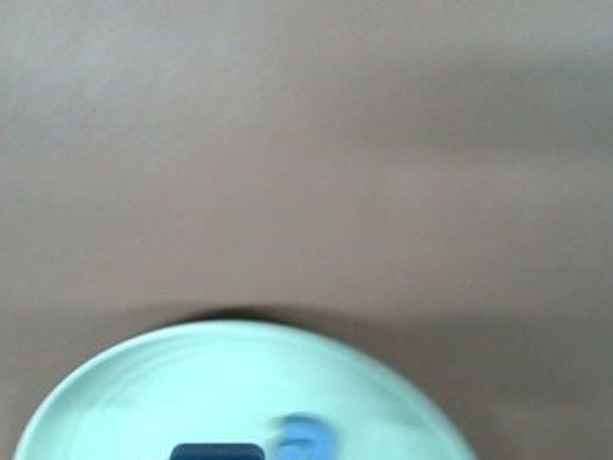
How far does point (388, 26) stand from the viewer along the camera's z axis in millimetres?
226

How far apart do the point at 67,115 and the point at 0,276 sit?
2.95 inches

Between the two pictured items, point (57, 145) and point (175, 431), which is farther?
point (175, 431)

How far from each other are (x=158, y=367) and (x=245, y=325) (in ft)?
0.174

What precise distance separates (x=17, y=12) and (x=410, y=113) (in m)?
0.148

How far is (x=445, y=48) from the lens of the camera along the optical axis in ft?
0.744

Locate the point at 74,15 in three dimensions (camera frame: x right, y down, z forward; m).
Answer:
(-0.085, -0.078, 0.230)

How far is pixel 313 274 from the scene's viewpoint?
247 mm

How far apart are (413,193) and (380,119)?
0.096 feet

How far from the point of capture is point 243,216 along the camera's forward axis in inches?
9.57

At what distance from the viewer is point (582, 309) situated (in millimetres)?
245

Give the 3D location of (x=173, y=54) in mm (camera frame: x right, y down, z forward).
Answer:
(-49, -63, 231)

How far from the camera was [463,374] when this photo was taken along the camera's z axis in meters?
0.254

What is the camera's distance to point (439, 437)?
23.8 cm

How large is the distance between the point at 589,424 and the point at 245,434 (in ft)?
0.456

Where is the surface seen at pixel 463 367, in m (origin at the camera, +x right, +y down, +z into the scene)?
(0.062, 0.055, 0.253)

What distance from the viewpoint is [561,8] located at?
0.223 meters

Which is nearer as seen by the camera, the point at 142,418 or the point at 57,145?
the point at 57,145

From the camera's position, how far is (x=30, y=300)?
0.256 meters

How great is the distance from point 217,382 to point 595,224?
15.6 centimetres
